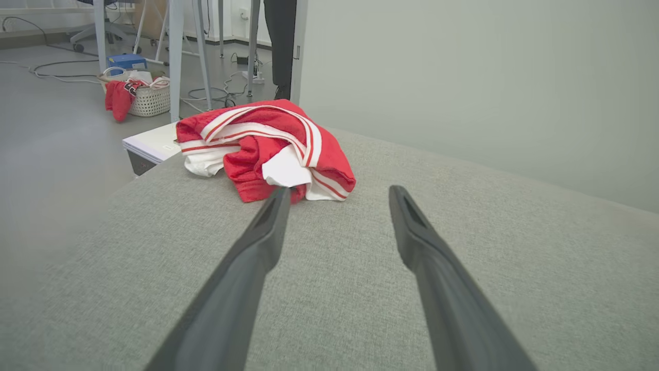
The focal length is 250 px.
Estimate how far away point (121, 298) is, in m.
0.19
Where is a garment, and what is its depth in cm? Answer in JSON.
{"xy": [267, 150], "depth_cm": 27.6}
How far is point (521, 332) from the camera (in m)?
0.20
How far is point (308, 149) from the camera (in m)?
0.28
